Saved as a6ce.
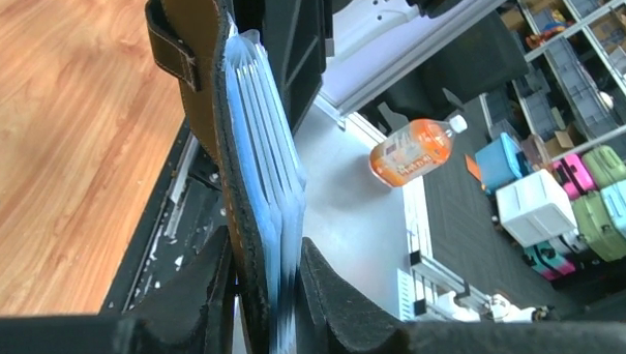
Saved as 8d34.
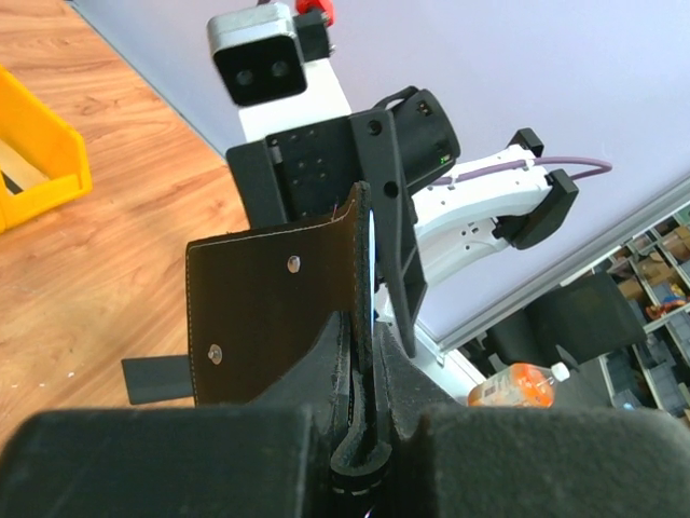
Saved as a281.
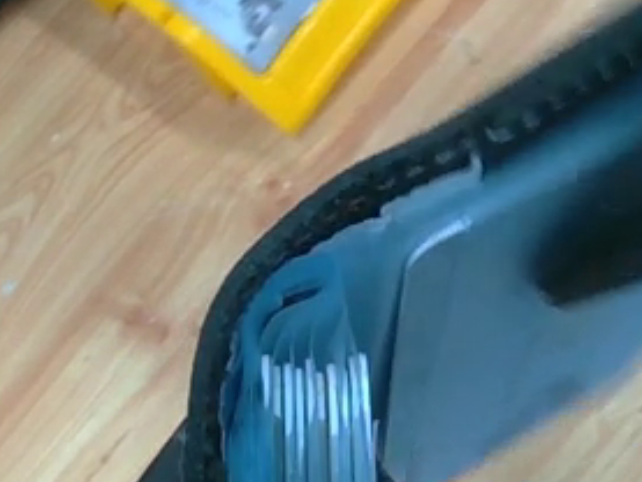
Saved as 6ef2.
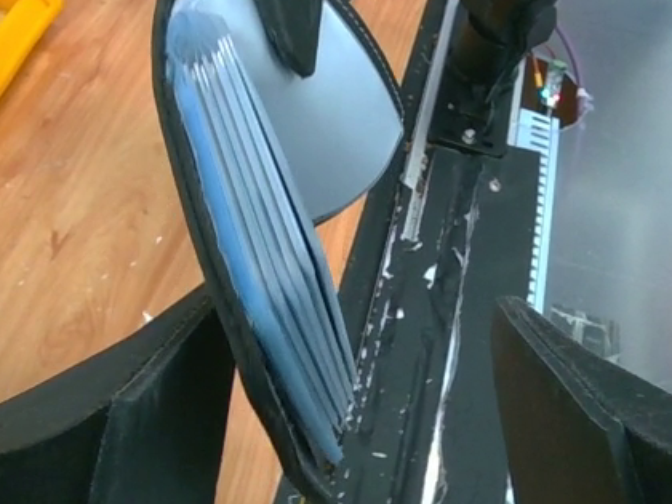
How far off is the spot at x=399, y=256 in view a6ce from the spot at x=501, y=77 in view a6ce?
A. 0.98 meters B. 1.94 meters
B

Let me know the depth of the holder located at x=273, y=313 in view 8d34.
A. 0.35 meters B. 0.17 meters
B

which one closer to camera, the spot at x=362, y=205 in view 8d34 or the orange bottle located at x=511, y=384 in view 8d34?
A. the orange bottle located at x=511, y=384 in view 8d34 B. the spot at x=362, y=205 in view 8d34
B

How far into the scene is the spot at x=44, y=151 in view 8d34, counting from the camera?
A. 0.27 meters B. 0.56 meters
B

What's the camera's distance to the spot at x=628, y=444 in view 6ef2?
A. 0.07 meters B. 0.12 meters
A

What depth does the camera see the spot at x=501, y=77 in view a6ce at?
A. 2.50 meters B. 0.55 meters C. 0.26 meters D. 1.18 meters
A

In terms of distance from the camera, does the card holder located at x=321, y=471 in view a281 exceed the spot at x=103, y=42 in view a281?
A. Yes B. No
B

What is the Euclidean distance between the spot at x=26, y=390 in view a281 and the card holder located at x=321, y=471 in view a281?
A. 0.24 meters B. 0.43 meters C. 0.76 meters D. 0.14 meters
B

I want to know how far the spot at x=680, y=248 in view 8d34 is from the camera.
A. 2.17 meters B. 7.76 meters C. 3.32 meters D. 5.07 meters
D

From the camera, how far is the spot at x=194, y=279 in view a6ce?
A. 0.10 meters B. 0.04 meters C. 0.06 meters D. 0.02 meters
A

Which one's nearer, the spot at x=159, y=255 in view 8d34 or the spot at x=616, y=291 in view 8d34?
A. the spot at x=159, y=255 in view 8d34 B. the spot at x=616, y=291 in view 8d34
A

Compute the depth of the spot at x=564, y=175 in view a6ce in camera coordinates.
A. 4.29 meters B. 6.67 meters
A

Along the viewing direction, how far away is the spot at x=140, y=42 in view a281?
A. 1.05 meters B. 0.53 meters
B

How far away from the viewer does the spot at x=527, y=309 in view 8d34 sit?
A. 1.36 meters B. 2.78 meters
B

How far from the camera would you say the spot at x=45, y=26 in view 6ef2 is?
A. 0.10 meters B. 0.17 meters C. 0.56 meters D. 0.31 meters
C

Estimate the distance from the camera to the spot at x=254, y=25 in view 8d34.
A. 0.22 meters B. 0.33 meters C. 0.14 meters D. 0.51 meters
A

